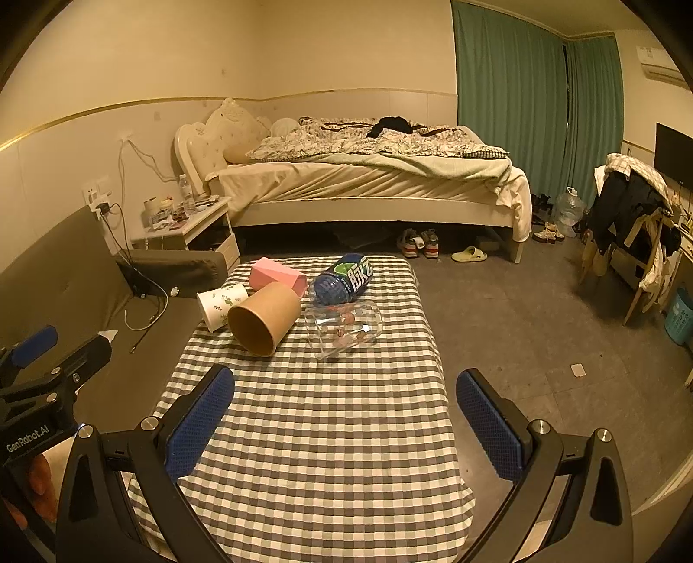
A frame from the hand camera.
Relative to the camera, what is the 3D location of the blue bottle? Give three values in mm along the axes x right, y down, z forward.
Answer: -1, -17, 422
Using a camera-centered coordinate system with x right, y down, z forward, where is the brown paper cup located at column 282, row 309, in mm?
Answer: -89, 26, 369
